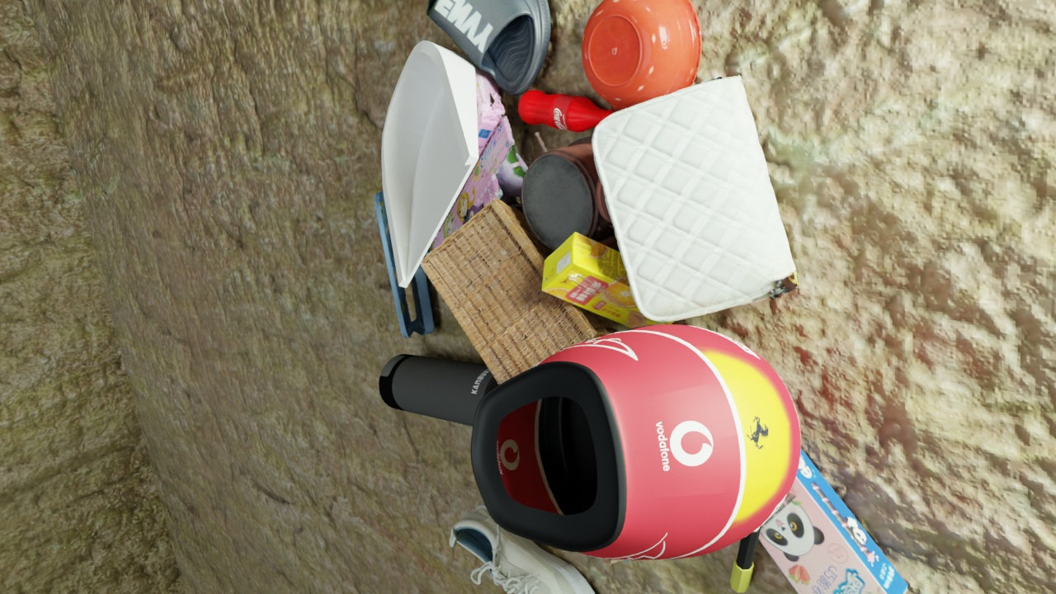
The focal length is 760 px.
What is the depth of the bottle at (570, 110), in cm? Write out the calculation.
Opposite edges: (518, 102), (609, 114)
Real size across the line of sight: about 9.5 cm
Size in pixels = sqrt((609 - 518)^2 + (114 - 102)^2) = 92 px
Depth = focal length * real size / size in pixels = 760 * 9.5 / 92 = 78.5 cm
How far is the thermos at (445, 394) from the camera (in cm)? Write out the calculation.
Opposite edges: (384, 365), (491, 390)
Real size across the line of sight: about 14.9 cm
Size in pixels = sqrt((491 - 384)^2 + (390 - 365)^2) = 110 px
Depth = focal length * real size / size in pixels = 760 * 14.9 / 110 = 102.9 cm
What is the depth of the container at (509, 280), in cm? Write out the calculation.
Opposite edges: (459, 229), (554, 353)
Real size across the line of sight: about 17.0 cm
Size in pixels = sqrt((554 - 459)^2 + (353 - 229)^2) = 156 px
Depth = focal length * real size / size in pixels = 760 * 17.0 / 156 = 82.8 cm
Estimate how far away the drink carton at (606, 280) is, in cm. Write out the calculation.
Opposite edges: (542, 270), (659, 321)
Real size across the line of sight: about 12.3 cm
Size in pixels = sqrt((659 - 542)^2 + (321 - 270)^2) = 128 px
Depth = focal length * real size / size in pixels = 760 * 12.3 / 128 = 73.0 cm
